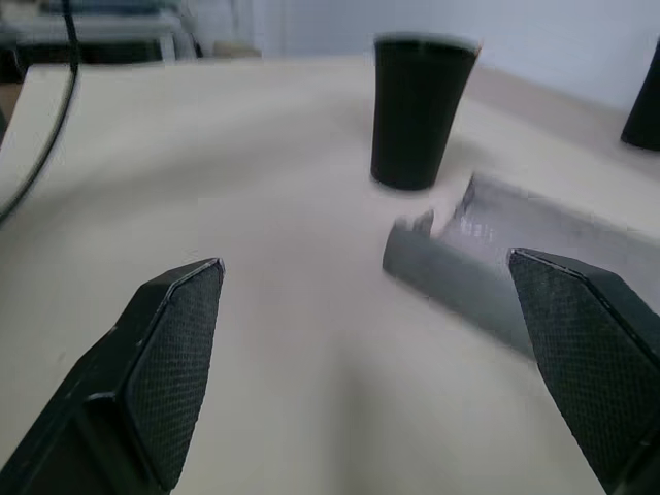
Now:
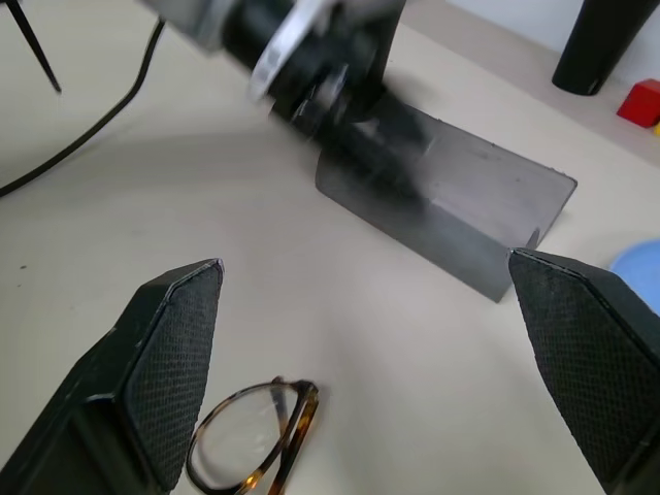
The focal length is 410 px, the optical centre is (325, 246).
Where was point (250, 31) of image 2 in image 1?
moved
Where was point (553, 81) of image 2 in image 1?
[622, 140]
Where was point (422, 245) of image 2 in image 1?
[518, 342]
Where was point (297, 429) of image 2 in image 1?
out of view
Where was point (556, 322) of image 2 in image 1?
on the gripper
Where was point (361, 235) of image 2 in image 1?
[440, 328]
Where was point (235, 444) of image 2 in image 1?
out of view
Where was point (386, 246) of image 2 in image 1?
[472, 342]
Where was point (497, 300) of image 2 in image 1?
hidden
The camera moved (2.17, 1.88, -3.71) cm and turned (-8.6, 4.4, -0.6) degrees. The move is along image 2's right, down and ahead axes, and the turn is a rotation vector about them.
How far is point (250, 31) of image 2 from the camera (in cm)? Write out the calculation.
In image 1: it moved, so can't triangulate
Depth ≈ 20.5 cm
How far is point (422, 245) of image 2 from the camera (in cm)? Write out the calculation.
In image 1: (518, 342)
Lens distortion: small
Corrected for the turn = (518, 342) rotated by (8.6, -4.4, 0.6) degrees = (476, 279)
Parallax in x = 476 − 422 = 54 px
Pixels from centre = 476 − 325 = 151 px
Depth = (focal length × move right − pixels from centre × move ahead) / parallax = (410 × 2.17 − 151 × (-3.71)) / 54 = (889.7 − (-560.21)) / 54 = 1449.91 / 54 = 26.9 cm
